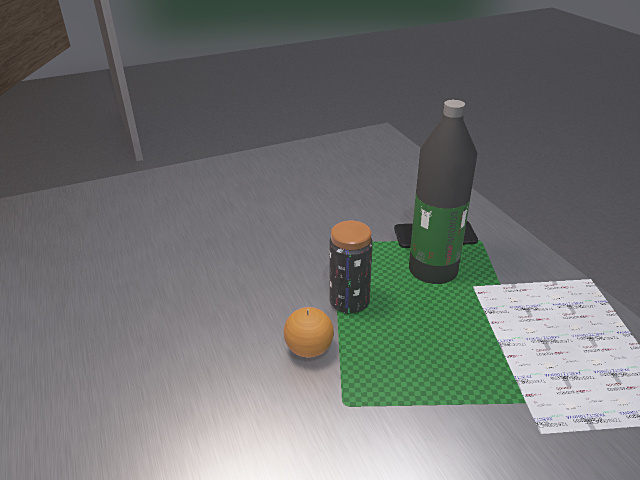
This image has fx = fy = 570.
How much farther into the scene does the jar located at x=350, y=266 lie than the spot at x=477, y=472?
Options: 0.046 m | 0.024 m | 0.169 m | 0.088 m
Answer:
0.169 m
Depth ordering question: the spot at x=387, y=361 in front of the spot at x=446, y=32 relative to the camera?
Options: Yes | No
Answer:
Yes
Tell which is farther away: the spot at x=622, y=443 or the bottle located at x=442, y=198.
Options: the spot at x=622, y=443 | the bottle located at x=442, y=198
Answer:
the bottle located at x=442, y=198
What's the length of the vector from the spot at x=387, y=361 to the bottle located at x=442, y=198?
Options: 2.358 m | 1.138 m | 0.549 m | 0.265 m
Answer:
0.265 m
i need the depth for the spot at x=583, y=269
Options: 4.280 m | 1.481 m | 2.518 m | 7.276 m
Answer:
2.518 m
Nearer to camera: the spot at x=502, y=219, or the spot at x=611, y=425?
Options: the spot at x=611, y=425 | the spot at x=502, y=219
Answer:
the spot at x=611, y=425
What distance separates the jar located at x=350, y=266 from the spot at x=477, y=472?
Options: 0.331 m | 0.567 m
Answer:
0.331 m
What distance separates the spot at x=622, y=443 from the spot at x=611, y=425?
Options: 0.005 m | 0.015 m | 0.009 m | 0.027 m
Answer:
0.027 m
